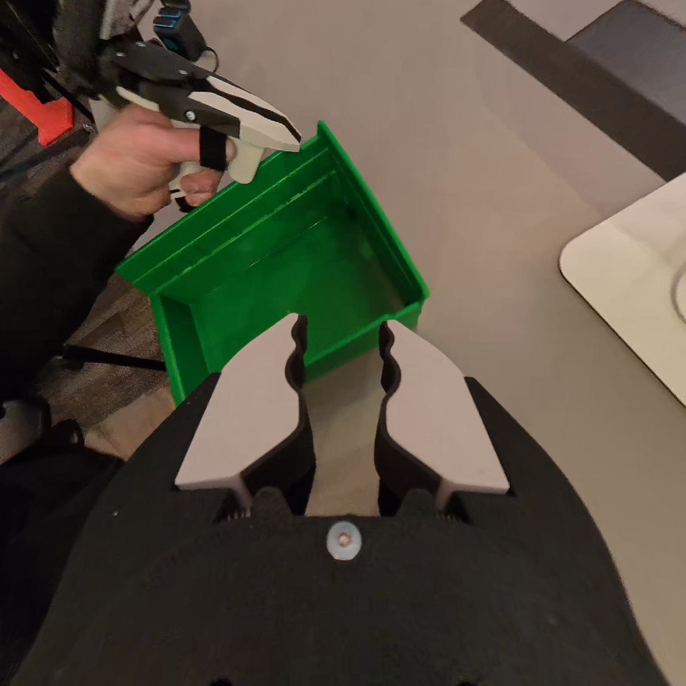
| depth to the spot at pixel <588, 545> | 53 mm |
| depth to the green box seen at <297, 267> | 371 mm |
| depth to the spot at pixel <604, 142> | 291 mm |
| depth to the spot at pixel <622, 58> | 302 mm |
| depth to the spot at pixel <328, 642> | 39 mm |
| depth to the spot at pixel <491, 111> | 335 mm |
